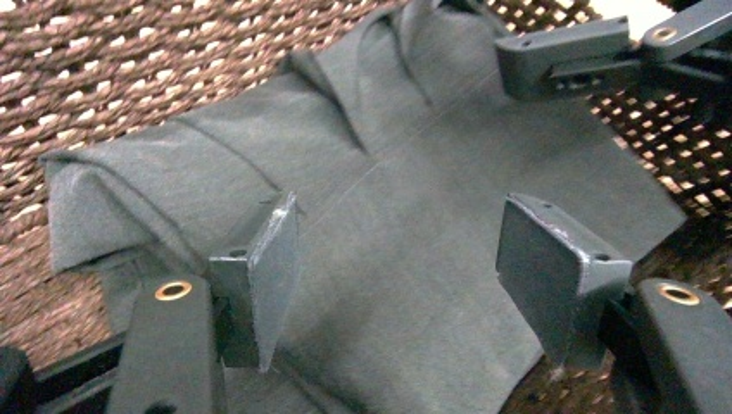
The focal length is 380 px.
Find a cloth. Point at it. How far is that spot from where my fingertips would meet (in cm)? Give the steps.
Where the fingertips would meet: pixel (398, 232), depth ~ 11.4 cm
Cloth: pixel (385, 130), depth ~ 19.8 cm
Forward = object depth - fingertip depth = 19.8 - 11.4 = 8.4 cm
Right of the fingertips ~ 0.1 cm
Down from the fingertips ~ -4.8 cm
Straight-line distance = sqrt(forward**2 + right**2 + down**2) = sqrt(8.4**2 + 0.1**2 + (-4.8)**2) = 9.7 cm
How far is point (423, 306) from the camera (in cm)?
17.1
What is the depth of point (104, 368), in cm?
6.1
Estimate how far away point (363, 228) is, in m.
0.180
